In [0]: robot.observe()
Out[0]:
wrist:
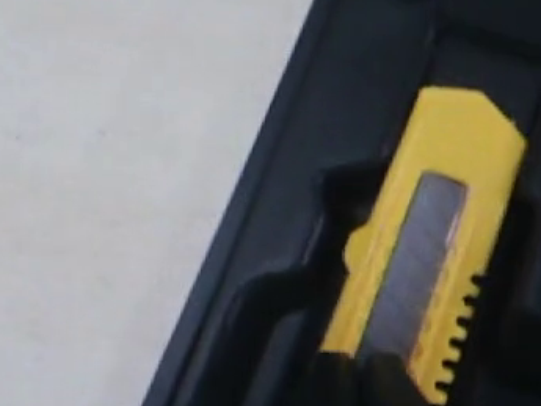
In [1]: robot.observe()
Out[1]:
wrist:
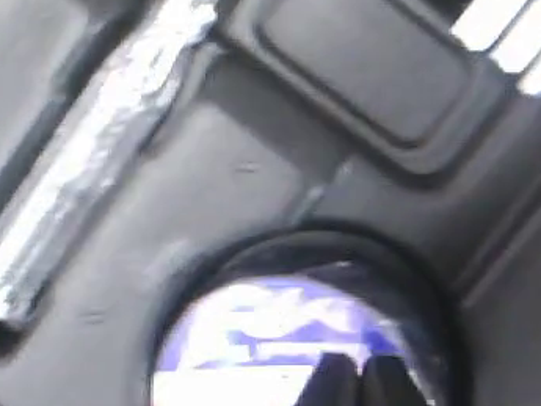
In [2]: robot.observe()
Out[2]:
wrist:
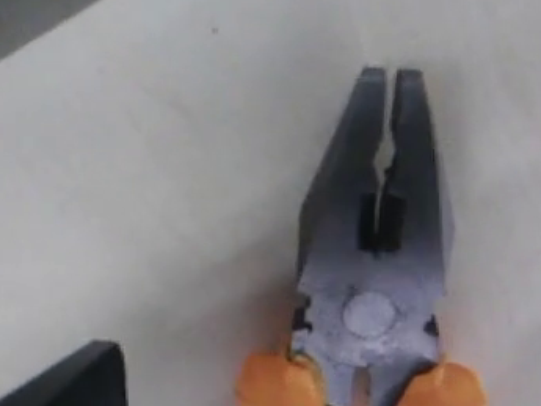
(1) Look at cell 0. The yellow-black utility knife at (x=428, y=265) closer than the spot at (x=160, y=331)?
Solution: yes
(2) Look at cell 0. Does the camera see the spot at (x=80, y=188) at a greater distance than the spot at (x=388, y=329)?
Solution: yes
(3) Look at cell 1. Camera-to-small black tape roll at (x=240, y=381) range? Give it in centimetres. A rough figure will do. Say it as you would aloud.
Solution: fourteen centimetres
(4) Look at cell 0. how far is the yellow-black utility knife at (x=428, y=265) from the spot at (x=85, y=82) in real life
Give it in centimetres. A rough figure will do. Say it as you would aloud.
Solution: nine centimetres
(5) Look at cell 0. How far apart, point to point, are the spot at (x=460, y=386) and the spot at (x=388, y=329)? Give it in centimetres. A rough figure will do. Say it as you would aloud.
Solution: two centimetres
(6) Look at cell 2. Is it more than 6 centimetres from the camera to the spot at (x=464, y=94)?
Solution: yes
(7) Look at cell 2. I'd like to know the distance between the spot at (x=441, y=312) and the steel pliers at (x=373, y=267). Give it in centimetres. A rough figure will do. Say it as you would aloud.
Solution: three centimetres
